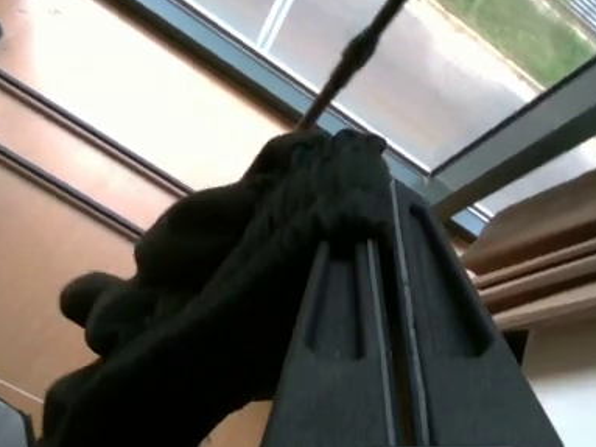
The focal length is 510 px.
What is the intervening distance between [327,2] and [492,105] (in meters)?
0.509

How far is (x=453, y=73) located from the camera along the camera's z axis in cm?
128.4

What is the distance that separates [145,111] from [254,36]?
39.3 centimetres

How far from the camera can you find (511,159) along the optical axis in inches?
46.68

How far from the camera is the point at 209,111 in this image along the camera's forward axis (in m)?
1.459

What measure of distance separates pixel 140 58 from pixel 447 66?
32.85 inches

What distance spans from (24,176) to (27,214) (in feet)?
0.300

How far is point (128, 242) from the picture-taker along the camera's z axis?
4.056ft

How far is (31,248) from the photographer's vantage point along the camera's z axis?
45.35 inches

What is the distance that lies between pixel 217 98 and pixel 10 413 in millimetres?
960

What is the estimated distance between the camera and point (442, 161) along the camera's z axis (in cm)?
156.2

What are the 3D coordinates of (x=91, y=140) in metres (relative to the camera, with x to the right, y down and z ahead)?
(-0.508, -0.204, 1.289)

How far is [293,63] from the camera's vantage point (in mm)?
1515

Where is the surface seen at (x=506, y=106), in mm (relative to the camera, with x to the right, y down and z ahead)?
(553, -309, 1289)

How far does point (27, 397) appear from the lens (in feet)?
3.423

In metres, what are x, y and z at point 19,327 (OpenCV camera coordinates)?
(-0.575, 0.217, 1.089)

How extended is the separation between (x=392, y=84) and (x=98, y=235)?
0.868m

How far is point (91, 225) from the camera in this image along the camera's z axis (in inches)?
47.98
